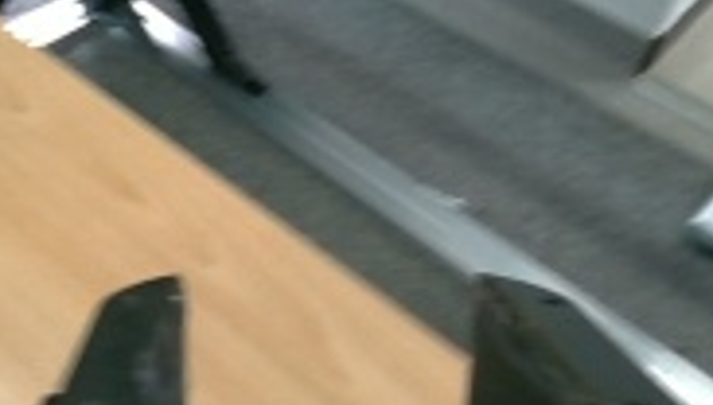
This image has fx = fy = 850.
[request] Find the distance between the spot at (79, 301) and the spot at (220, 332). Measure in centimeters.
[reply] about 6.4 centimeters
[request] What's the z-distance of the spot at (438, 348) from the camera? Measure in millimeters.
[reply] about 374 millimeters
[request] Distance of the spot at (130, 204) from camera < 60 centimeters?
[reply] yes
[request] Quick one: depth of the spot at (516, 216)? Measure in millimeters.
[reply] about 1313 millimeters
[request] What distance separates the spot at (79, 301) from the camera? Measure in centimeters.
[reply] about 36.1 centimeters
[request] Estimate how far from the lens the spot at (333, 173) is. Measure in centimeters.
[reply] about 130.8 centimeters
